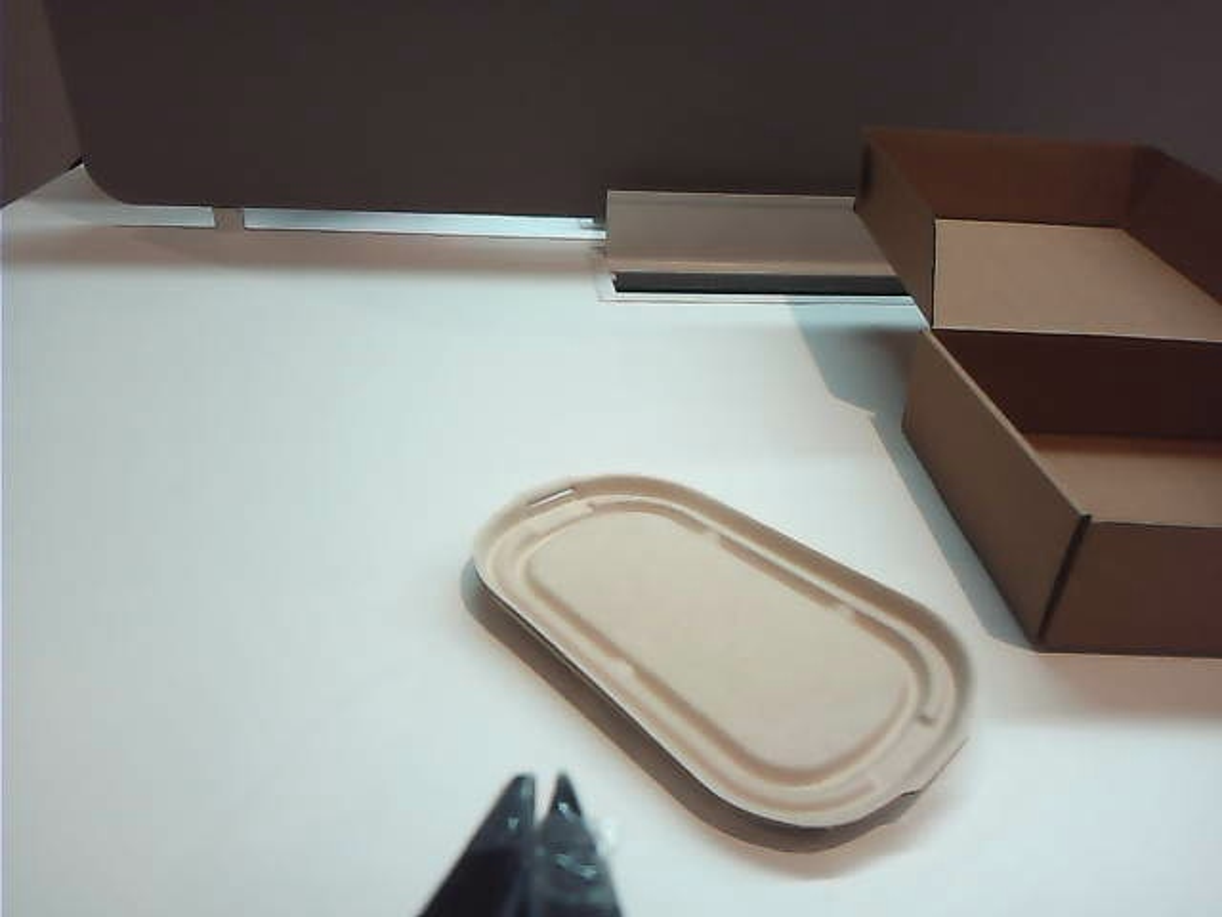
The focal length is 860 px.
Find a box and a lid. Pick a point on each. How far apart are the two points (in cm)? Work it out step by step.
Box: at (1070, 449), depth ≈ 48.6 cm
Lid: at (724, 648), depth ≈ 32.4 cm
Offset across the image ≈ 22.4 cm
Depth offset = 48.6 − 32.4 = 16.2 cm
Total distance = √(offset across the image² + depth offset²) = √(22.4² + 16.2²) = 27.6 cm
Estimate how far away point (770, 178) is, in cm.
75.1
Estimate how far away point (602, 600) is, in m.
0.343
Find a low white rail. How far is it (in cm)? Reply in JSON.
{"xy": [745, 237], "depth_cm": 74.8}
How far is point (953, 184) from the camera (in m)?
0.626
